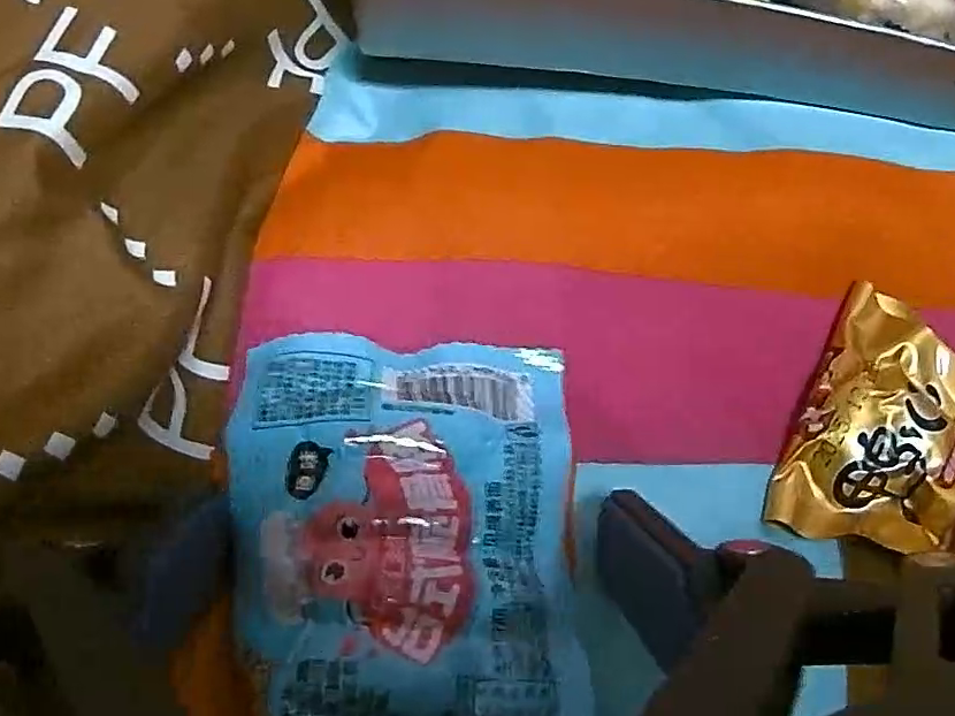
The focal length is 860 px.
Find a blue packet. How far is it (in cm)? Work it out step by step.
Location: (396, 492)
Opposite edges: (235, 546), (567, 531)
Apparent size = sqrt((567 - 235)^2 + (546 - 531)^2) = 332 px
Actual size: about 5.8 cm
Depth = focal length * actual size / apparent size = 860 * 5.8 / 332 = 15.0 cm
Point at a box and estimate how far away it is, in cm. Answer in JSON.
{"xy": [421, 4], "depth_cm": 19.4}
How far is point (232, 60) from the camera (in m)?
0.19
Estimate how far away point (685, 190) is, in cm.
19.6
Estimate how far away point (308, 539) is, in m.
0.14
